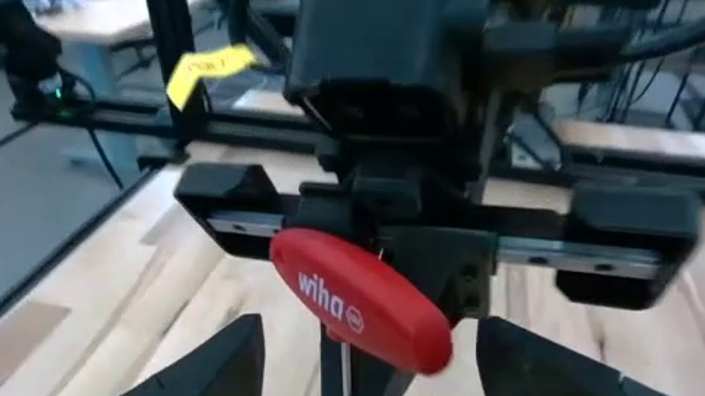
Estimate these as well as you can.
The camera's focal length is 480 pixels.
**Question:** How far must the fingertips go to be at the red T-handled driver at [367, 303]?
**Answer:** roughly 1.0 cm

